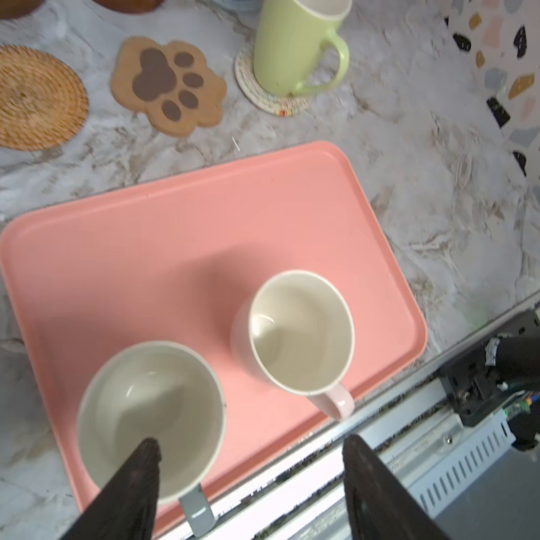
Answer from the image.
Q1. Printing this photo line by line beginning at the top, would the green mug start printing earlier than the cream-lined cup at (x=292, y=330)?
A1. yes

Q2. For someone looking through this camera's viewfinder, is the tray at (x=139, y=263) on their left or right?
A2. left

Q3. Should an alarm that triggers when the green mug is right of the gripper in the camera view stay silent?
A3. no

